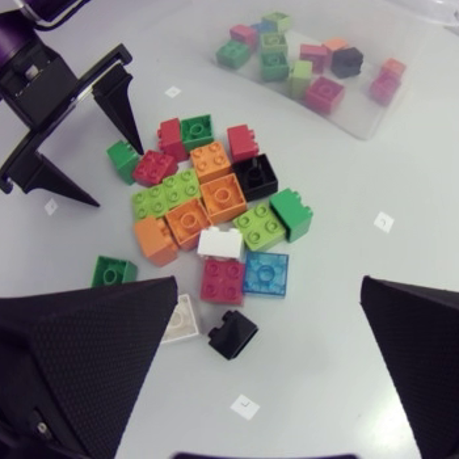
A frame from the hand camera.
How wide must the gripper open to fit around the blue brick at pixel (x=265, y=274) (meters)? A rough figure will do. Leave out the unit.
0.03

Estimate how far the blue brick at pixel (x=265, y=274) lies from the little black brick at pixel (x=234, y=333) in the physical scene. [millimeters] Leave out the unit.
51

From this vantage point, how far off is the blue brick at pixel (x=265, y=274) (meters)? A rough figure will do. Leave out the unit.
0.22

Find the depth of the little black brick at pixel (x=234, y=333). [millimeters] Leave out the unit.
188

